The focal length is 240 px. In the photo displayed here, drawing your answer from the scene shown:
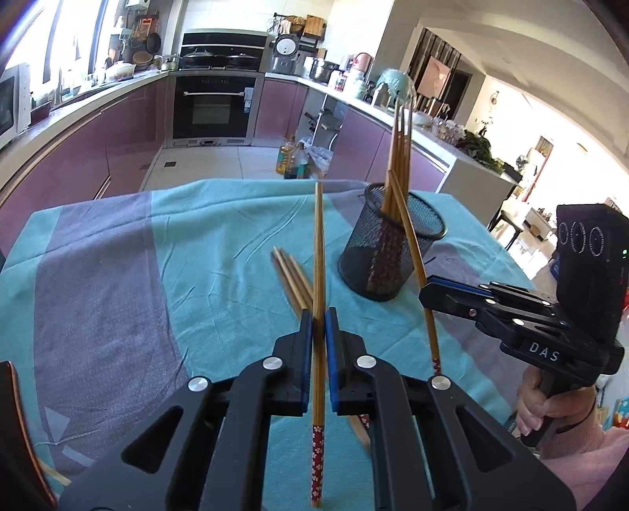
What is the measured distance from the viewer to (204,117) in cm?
183.9

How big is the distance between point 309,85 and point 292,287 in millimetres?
2108

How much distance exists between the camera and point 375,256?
225mm

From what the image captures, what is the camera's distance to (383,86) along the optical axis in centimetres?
114.8

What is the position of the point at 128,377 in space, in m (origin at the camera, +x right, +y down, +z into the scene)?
(-0.144, 0.095, 0.124)

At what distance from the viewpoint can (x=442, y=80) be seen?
2713 mm

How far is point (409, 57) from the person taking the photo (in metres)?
2.40

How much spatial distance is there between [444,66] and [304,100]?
8.855ft

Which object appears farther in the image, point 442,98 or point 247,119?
point 442,98

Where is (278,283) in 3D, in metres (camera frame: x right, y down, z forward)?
(-0.038, 0.029, 0.236)

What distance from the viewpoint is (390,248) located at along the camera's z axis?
0.693ft

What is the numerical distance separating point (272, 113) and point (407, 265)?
2.37 meters

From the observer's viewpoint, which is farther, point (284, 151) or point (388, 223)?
point (284, 151)

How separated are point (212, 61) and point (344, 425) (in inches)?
101.94

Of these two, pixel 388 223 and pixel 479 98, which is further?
pixel 479 98

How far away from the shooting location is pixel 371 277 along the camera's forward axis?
23.7 cm

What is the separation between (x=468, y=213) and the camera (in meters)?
0.52

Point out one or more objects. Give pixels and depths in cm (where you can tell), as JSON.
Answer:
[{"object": "oven", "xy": [214, 104], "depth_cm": 178.6}, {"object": "black mesh holder", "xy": [387, 251]}, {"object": "wooden chopstick", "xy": [319, 251], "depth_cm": 15.8}]
